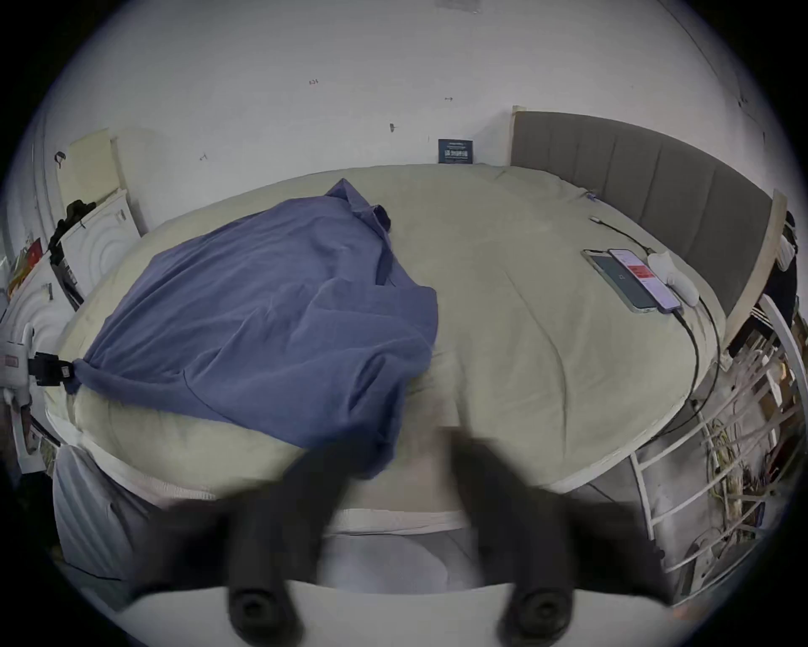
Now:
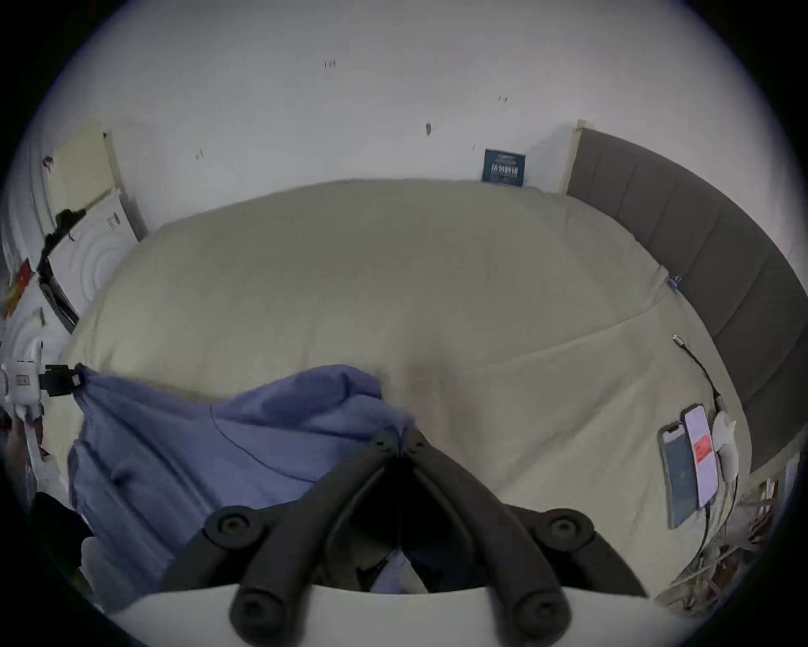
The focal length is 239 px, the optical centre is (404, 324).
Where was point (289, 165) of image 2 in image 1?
[280, 162]
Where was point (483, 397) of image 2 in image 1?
[426, 224]
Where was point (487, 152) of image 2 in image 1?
[440, 141]
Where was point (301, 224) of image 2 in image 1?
[298, 190]
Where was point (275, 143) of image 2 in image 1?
[268, 145]
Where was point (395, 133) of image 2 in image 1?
[365, 132]
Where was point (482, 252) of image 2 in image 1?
[428, 185]
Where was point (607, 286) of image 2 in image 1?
[526, 195]
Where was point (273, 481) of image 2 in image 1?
[292, 242]
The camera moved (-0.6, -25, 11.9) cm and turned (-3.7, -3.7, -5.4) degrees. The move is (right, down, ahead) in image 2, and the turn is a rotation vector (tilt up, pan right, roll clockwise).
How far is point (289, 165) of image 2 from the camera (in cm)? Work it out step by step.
In image 1: (280, 162)
Lens distortion: too large to triangulate
Depth by eye ≈ 73.5 cm
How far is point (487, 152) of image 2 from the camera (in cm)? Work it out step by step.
In image 1: (440, 141)
Lens distortion: too large to triangulate
Depth by eye ≈ 72.8 cm
